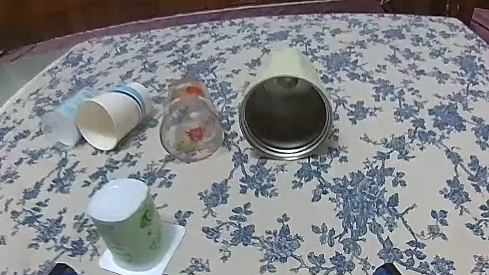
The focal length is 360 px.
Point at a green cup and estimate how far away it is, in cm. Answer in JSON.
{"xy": [124, 213], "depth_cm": 25.1}
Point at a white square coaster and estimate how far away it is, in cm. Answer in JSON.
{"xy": [173, 232], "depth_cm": 31.1}
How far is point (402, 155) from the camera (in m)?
0.34
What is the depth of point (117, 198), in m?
0.26
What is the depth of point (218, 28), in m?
0.77
